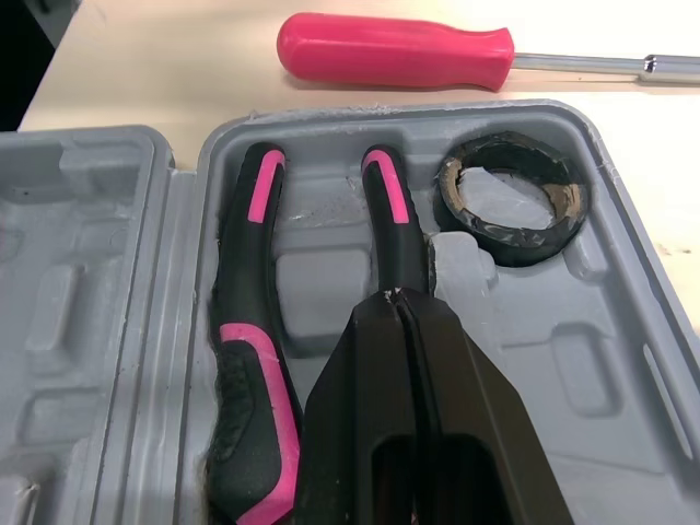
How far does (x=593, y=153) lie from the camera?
13.4 cm

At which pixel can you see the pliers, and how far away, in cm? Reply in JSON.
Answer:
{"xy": [253, 327], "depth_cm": 10.6}

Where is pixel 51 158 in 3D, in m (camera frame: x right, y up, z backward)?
(-0.100, 0.035, -0.141)

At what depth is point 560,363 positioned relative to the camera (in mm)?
122

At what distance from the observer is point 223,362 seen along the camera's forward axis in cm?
10.2

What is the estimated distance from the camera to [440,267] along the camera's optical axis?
0.12 meters

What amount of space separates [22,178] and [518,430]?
0.563ft

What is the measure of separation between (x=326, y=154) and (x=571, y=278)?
0.292ft

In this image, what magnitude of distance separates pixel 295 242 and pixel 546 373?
85 millimetres

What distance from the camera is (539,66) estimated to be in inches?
8.00

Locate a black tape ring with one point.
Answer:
(510, 197)

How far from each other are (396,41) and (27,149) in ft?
0.46

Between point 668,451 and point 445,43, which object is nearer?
point 668,451

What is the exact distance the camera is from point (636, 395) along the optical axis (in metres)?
0.11

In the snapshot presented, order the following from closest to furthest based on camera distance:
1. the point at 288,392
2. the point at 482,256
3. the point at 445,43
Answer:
the point at 288,392
the point at 482,256
the point at 445,43

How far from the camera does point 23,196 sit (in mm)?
149

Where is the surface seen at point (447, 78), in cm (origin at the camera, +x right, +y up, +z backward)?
(4.1, 8.1, -18.5)

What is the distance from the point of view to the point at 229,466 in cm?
9.0

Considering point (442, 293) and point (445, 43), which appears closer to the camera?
point (442, 293)
